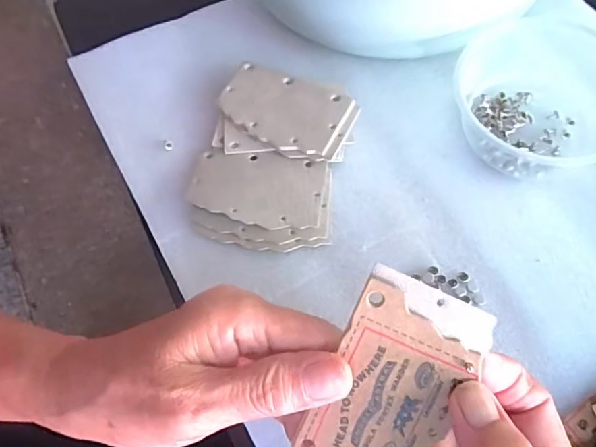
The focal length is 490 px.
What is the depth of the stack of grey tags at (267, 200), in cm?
30.9
